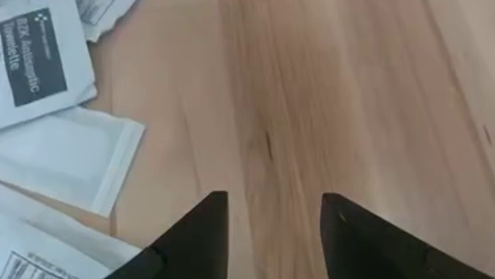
[request] Find the plain white packet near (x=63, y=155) in the camera frame (x right, y down, z forward) and report its coordinates in centimeters.
[reply] [-6.1, 0.8, 14.8]
